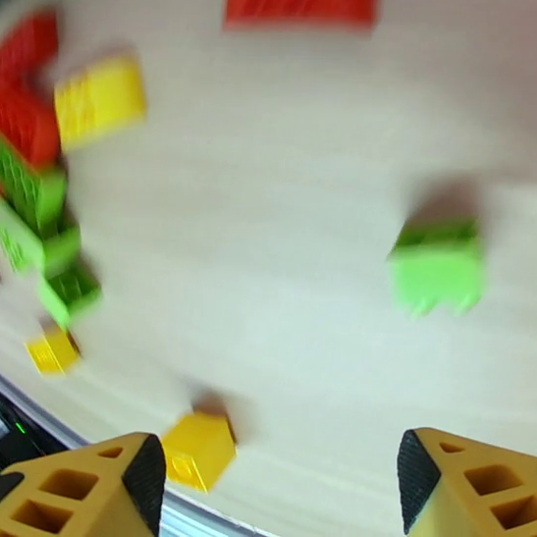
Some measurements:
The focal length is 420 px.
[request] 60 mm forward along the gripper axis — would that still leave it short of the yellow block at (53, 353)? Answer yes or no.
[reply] Yes.
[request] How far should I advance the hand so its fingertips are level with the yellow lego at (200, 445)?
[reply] ~0.08 m.
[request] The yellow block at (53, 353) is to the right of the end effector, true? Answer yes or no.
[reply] No.
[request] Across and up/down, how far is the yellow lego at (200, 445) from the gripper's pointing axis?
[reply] 0.04 m to the left, 0.11 m down.
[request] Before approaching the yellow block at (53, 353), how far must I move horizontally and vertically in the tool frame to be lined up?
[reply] 0.17 m to the left, 0.11 m down.
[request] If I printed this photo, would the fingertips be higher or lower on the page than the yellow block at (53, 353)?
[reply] Lower.
